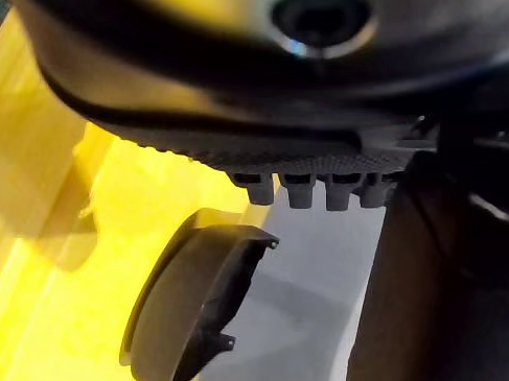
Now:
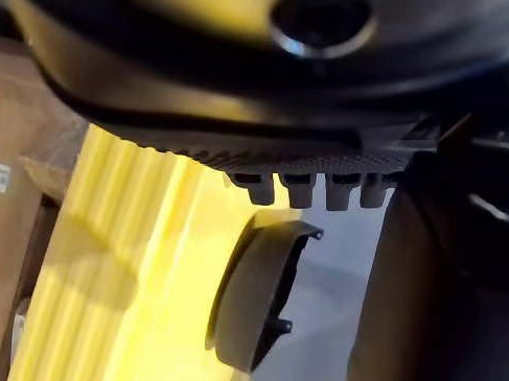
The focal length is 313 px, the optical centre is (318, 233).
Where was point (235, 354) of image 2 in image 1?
[152, 372]
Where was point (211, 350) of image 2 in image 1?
[126, 366]
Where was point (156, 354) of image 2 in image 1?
[32, 369]
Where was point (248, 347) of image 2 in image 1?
[168, 364]
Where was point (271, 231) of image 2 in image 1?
[208, 233]
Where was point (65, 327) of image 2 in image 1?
out of view
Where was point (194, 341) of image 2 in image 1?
[105, 356]
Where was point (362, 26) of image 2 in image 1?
on the gripper
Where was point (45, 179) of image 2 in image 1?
out of view
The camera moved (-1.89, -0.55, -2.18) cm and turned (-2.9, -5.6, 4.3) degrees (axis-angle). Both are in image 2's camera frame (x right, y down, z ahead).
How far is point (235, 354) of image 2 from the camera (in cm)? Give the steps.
Match in image 1: (152, 372)
Lens distortion: small
Without the rotation = (152, 372) rotated by (2.9, 5.6, -4.3) degrees = (202, 358)
Parallax in x = 202 - 235 = -33 px
Pixels from centre = 202 - 318 = -116 px
Depth = (focal length * move right - pixels from centre * move ahead) / parallax = (313 * (-1.89) - (-116) * (-2.18)) / (-33) = (-591.57 - 252.88) / (-33) = -844.45 / (-33) = 25.6 cm
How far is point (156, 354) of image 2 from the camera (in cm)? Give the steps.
Match in image 1: (32, 369)
Lens distortion: small
Without the rotation = (32, 369) rotated by (2.9, 5.6, -4.3) degrees = (98, 359)
Parallax in x = 98 - 156 = -58 px
Pixels from centre = 98 - 318 = -220 px
Depth = (focal length * move right - pixels from centre * move ahead) / parallax = (313 * (-1.89) - (-220) * (-2.18)) / (-58) = (-591.57 - 479.6) / (-58) = -1071.17 / (-58) = 18.5 cm
